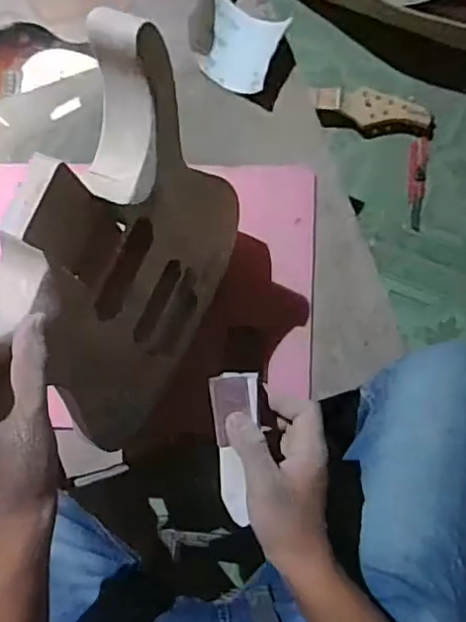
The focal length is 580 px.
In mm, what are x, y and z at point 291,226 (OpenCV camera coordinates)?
(69, -99, 741)

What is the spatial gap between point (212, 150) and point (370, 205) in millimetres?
521

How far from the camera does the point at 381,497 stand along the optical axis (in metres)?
0.548

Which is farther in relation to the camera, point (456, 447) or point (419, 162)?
point (419, 162)

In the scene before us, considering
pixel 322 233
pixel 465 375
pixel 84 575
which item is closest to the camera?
pixel 84 575

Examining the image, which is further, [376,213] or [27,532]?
[376,213]

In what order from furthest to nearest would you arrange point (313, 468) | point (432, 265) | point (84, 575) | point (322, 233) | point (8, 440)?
point (432, 265)
point (322, 233)
point (84, 575)
point (313, 468)
point (8, 440)

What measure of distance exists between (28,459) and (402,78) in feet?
3.623

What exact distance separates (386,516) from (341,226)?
35.7 cm

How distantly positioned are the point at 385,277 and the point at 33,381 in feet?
3.088

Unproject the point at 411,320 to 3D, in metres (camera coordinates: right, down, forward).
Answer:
(0.341, 0.026, 1.161)

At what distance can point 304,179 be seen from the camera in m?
0.741

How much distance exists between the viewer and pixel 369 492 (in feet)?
1.832

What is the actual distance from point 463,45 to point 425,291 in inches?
17.27

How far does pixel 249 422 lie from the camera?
16.68 inches

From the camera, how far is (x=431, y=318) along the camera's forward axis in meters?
1.140

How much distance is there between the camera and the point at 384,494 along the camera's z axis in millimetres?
549

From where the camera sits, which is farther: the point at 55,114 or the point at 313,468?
the point at 55,114

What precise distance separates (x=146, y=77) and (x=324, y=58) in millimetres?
941

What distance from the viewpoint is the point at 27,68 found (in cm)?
118.9

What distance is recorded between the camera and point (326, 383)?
2.302 ft

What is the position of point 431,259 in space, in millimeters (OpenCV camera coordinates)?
(373, -90, 1159)

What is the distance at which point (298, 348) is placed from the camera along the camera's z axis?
701 mm
